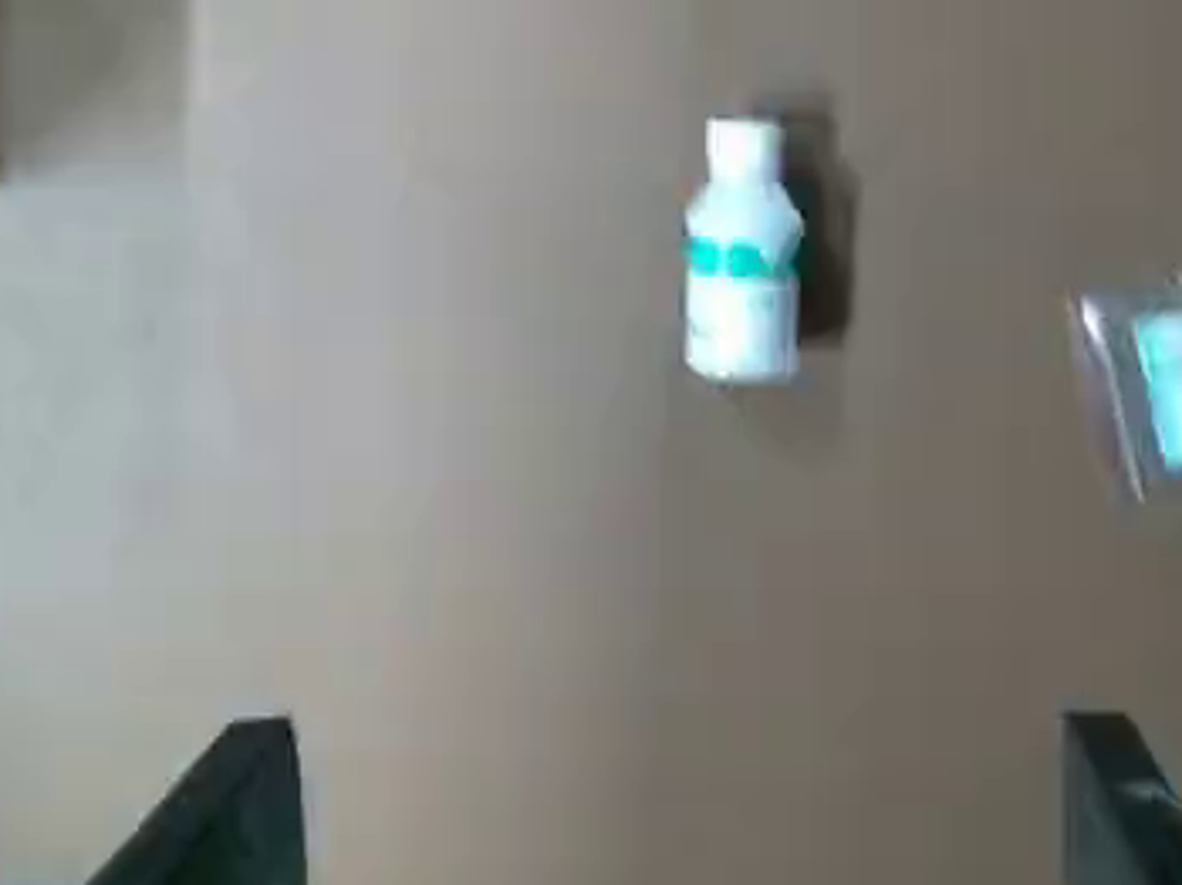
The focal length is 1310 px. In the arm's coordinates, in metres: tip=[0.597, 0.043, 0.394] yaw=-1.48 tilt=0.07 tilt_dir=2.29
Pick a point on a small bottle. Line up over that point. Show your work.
Small bottle: pixel (741, 221)
Where the gripper would land: (797, 265)
Gap right in the image ~ -0.021 m
Gap up in the image ~ 0.018 m
Image right, in the arm's axes = (cos(yaw), sin(yaw)) = (cos(-1.48), sin(-1.48)) = (0.091, -0.996)
Image up, in the arm's axes = (-sin(yaw), cos(yaw)) = (0.996, 0.091)
Move = gap right * image right + gap up * image up = -0.021 * (0.091, -0.996) + 0.018 * (0.996, 0.091) = (0.016, 0.023) m
New position = tip + move = (0.597, 0.043) + (0.016, 0.023) = (0.613, 0.066) m
Distance to move = sqrt(0.016**2 + 0.023**2) = 0.028 m
Lined up before the move (within 0.02 m)? 0.028 >= 0.02, so no
